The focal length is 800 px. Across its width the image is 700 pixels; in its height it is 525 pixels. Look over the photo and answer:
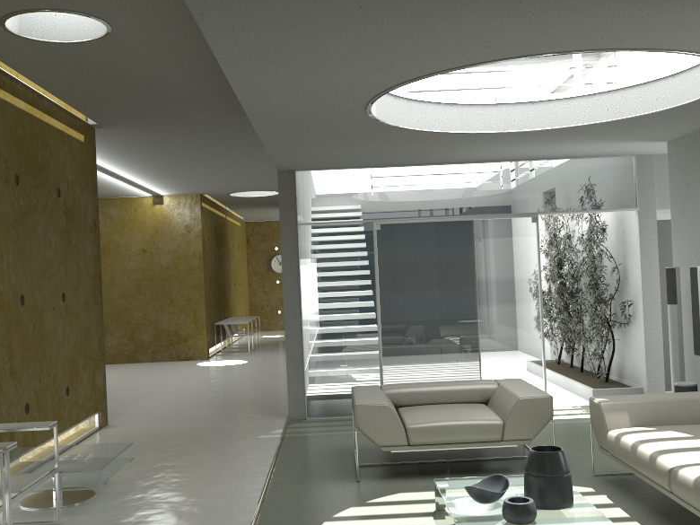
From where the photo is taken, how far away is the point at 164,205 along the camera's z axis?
15.7 meters

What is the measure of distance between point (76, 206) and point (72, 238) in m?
0.38

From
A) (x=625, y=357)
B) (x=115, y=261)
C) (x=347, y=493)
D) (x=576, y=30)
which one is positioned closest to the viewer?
(x=576, y=30)

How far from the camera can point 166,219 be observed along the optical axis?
15.7 m

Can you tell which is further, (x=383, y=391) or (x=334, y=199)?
(x=334, y=199)

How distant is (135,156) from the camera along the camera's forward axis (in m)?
10.9

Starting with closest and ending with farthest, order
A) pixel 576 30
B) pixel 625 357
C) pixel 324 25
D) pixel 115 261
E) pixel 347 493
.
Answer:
pixel 324 25
pixel 576 30
pixel 347 493
pixel 625 357
pixel 115 261

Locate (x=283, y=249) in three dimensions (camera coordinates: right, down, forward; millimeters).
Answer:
(-726, -146, 8632)

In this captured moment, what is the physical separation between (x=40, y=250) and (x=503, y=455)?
172 inches

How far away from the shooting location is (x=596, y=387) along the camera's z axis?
917cm

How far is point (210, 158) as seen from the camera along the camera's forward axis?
448 inches

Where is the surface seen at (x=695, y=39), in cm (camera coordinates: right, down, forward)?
(185, -119, 429)

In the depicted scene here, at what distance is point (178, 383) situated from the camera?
12.2 m

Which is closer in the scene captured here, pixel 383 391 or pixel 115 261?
pixel 383 391

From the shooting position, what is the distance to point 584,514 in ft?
13.9

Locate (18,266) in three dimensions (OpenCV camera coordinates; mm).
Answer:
(-2727, 29, 6511)

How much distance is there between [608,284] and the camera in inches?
355

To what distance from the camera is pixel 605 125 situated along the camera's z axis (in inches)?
267

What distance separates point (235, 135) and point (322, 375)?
318 cm

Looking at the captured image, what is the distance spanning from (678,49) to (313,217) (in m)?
4.77

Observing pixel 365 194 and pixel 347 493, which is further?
pixel 365 194

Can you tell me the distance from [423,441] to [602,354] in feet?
14.6

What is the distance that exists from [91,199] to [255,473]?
12.8 feet
